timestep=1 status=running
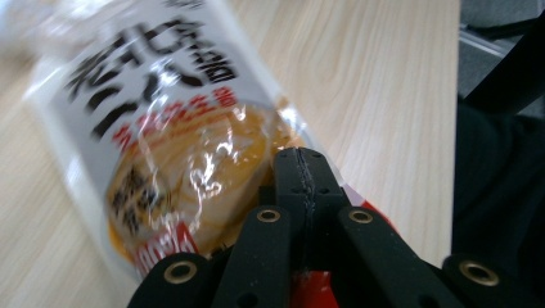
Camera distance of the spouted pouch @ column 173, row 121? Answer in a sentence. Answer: Measured from the camera, the spouted pouch @ column 173, row 121 is 9.6cm away.
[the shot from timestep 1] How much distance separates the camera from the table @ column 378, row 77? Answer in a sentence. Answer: Relative to the camera, the table @ column 378, row 77 sits at a depth of 14.2cm.
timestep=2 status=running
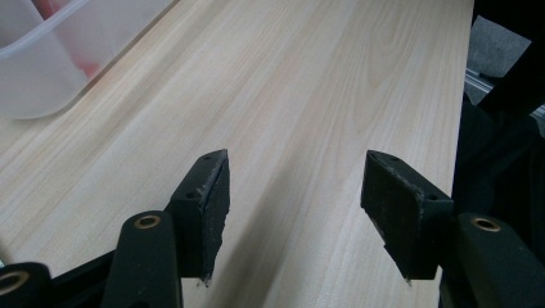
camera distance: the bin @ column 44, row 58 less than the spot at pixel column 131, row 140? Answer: Yep.
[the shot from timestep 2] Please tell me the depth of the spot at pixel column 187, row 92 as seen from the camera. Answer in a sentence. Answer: The photo places the spot at pixel column 187, row 92 at a depth of 16.8cm.
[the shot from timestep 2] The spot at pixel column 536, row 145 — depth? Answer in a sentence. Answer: From the look of it, the spot at pixel column 536, row 145 is 26.6cm from the camera.
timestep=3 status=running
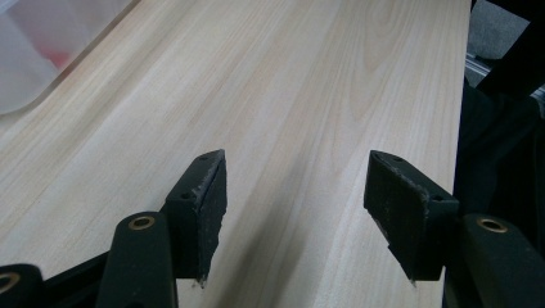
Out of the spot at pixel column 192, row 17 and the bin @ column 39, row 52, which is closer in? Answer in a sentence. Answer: Measured from the camera, the closer of the spot at pixel column 192, row 17 and the bin @ column 39, row 52 is the bin @ column 39, row 52.
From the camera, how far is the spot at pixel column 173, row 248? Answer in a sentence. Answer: The z-distance from the camera to the spot at pixel column 173, row 248 is 6.9cm.
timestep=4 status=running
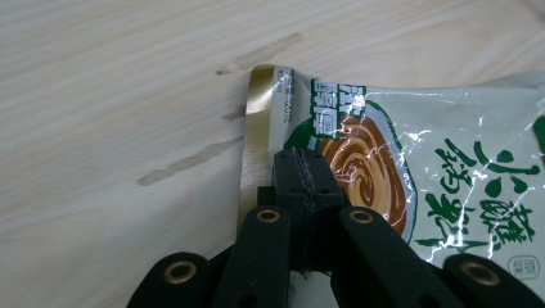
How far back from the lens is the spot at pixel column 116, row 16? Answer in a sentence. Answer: The distance between the lens and the spot at pixel column 116, row 16 is 14.5cm.
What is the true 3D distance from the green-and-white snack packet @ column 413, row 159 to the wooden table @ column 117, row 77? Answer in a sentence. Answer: As the crow flies, the green-and-white snack packet @ column 413, row 159 to the wooden table @ column 117, row 77 is 14.5cm.
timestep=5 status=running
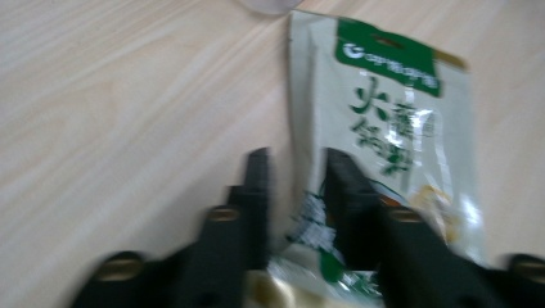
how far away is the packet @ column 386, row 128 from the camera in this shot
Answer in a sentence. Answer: The scene depth at the packet @ column 386, row 128 is 15.6cm.
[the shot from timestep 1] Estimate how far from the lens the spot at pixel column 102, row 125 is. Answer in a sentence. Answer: The camera sees the spot at pixel column 102, row 125 at a depth of 9.8cm.
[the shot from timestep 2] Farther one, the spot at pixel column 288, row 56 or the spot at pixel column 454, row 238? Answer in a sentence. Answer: Comparing the spot at pixel column 454, row 238 and the spot at pixel column 288, row 56, the more distant object is the spot at pixel column 288, row 56.
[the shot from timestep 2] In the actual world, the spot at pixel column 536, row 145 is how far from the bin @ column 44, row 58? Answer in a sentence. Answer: The real-world distance between the spot at pixel column 536, row 145 and the bin @ column 44, row 58 is approximately 38.2cm.
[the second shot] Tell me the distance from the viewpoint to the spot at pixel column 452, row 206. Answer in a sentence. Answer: The depth of the spot at pixel column 452, row 206 is 6.9cm.
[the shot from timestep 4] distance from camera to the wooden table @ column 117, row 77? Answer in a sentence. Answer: Seen from the camera, the wooden table @ column 117, row 77 lies at a depth of 13.2cm.
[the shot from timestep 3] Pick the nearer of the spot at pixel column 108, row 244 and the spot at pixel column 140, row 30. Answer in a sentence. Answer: Of the spot at pixel column 108, row 244 and the spot at pixel column 140, row 30, the camera is closer to the spot at pixel column 108, row 244.
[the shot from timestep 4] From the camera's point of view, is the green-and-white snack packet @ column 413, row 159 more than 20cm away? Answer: Nope.
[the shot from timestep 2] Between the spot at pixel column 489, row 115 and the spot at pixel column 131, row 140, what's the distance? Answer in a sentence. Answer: Measured point to point, the spot at pixel column 489, row 115 and the spot at pixel column 131, row 140 are 35.5cm apart.
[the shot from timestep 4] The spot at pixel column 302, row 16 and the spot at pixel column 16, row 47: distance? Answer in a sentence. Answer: The distance of the spot at pixel column 302, row 16 from the spot at pixel column 16, row 47 is about 14.5cm.
